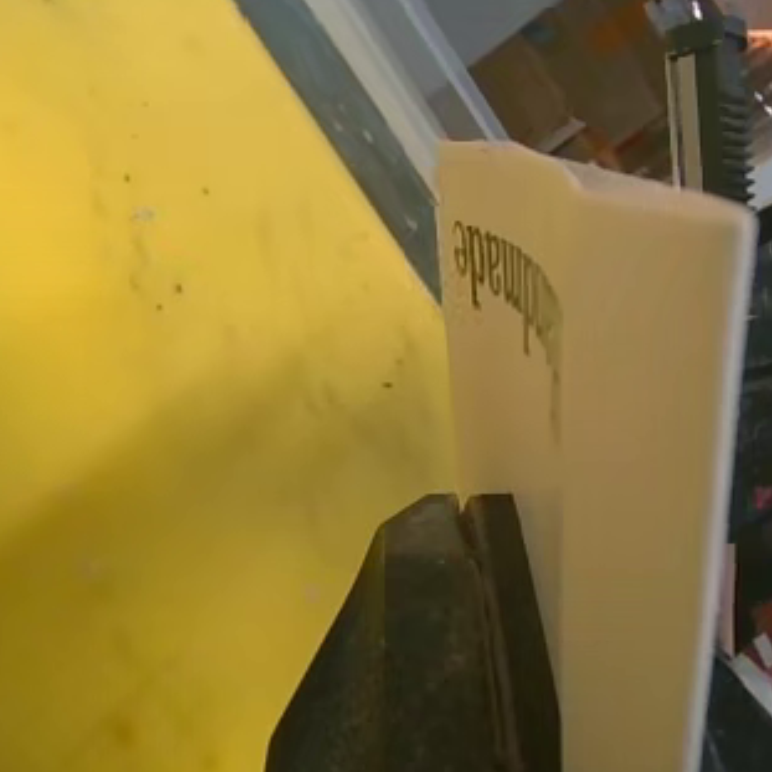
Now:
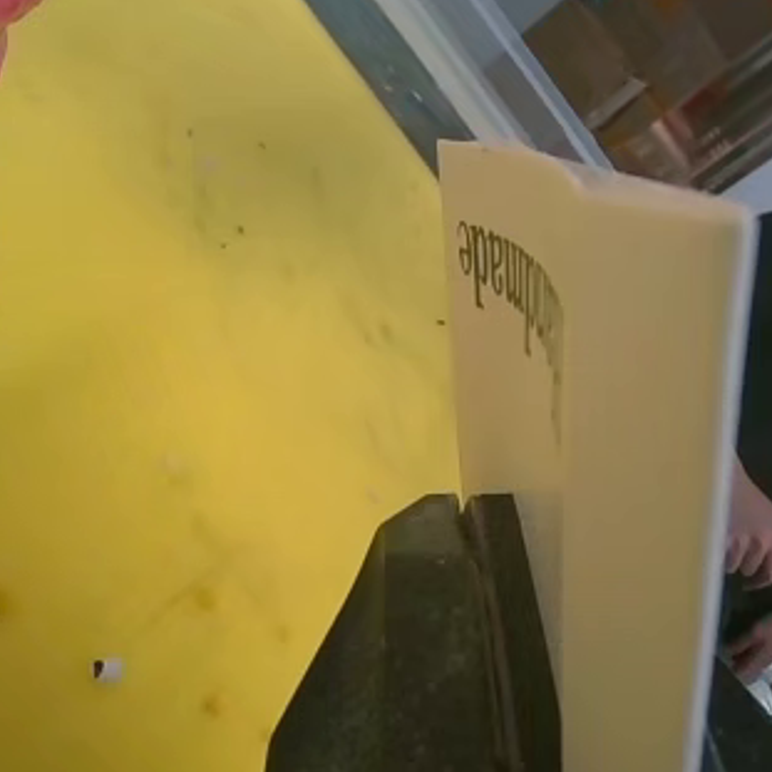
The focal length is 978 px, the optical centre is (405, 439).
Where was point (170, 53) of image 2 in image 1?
[107, 86]
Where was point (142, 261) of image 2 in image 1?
[67, 327]
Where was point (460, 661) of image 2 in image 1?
on the gripper
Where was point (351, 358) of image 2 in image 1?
[291, 429]
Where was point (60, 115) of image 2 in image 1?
out of view
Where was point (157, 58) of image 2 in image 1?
[94, 92]
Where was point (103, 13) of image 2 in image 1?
[35, 40]
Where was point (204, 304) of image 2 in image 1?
[135, 374]
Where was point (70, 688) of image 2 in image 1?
out of view
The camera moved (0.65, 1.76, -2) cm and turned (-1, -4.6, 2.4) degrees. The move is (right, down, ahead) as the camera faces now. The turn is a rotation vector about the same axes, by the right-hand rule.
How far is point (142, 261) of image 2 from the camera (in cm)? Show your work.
In image 1: (67, 327)
Lens distortion: small
Corrected for the turn = (67, 327) rotated by (1, 4.6, -2.4) degrees = (148, 325)
Disparity in y = 325 - 261 = 64 px
Pixels from centre = 325 - 439 = -114 px
Depth = (focal length * move down - pixels from centre * move ahead) / disparity = (978 * 1.76 - (-114) * (-2)) / 64 = (1721.28 - 228) / 64 = 1493.28 / 64 = 23.3 cm
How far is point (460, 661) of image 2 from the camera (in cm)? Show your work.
In image 1: it moves with the camera, so can't triangulate
Depth by eye ~ 6.5 cm
